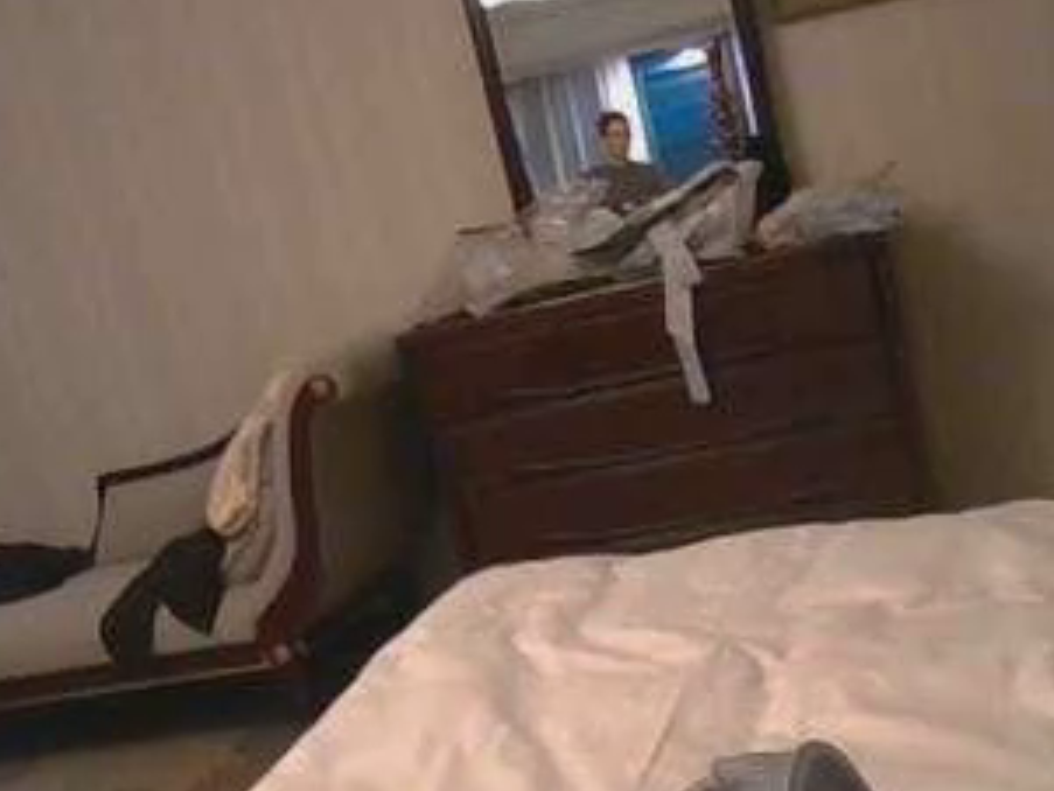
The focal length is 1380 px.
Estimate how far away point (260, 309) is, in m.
3.841
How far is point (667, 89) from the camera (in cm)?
343.7
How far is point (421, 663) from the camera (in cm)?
150.9
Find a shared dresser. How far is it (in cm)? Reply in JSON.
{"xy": [576, 446], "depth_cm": 327.2}
